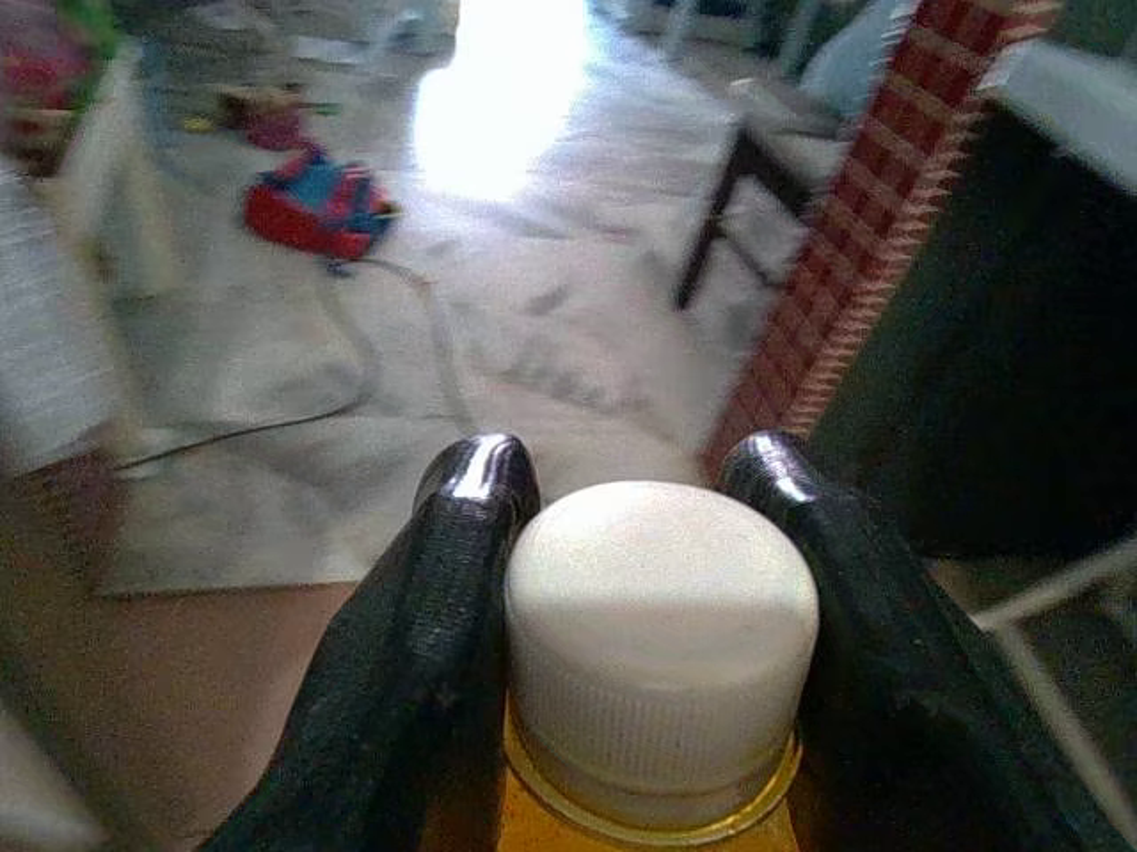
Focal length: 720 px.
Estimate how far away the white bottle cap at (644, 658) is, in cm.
6.3
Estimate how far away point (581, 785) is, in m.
0.065
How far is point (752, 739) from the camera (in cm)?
6.2
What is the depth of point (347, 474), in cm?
99.0
